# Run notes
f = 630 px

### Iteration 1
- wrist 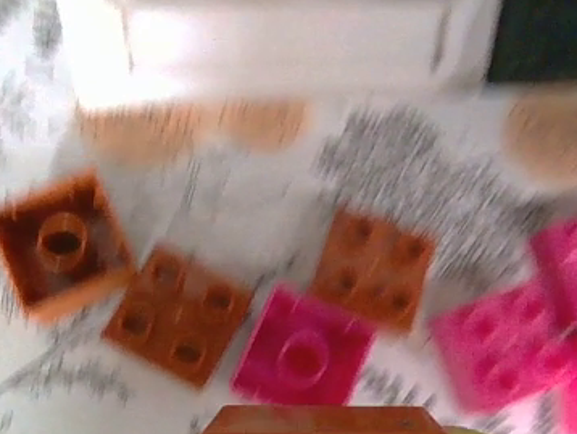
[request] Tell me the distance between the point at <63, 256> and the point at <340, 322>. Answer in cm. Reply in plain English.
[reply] Just about 7.9 cm.

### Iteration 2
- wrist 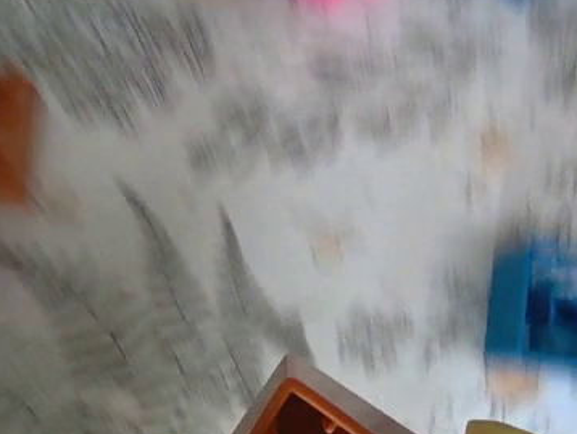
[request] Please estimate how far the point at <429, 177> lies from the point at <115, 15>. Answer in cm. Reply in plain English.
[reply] About 10.3 cm.
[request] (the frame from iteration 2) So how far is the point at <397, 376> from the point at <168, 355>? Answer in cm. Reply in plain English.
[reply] I'd say 6.3 cm.
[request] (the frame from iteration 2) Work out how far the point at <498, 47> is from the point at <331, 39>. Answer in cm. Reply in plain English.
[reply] Looks like 5.6 cm.
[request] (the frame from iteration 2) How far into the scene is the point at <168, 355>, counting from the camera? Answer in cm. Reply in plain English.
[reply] Looks like 16.5 cm.
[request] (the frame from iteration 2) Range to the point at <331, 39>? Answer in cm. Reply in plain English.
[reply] About 19.3 cm from the camera.
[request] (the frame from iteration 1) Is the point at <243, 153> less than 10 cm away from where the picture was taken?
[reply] no
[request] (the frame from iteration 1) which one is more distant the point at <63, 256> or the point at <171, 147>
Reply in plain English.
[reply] The point at <171, 147> is the farther one.
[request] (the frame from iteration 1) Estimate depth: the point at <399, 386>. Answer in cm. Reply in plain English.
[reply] 19.2 cm from the camera.
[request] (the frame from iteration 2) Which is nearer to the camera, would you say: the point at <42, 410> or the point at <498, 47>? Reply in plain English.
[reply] Pretty sure it's the point at <42, 410>.
